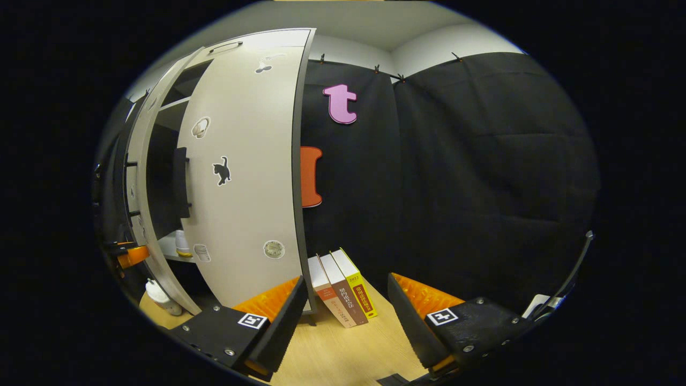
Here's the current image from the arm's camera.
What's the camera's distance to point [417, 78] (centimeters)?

Roughly 77.5 cm

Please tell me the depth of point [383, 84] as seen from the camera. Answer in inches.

Roughly 34.9 in

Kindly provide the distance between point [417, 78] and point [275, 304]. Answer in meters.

Roughly 1.294 m

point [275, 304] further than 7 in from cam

No

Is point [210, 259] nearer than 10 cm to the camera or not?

No

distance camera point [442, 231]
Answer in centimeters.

Roughly 71.9 cm

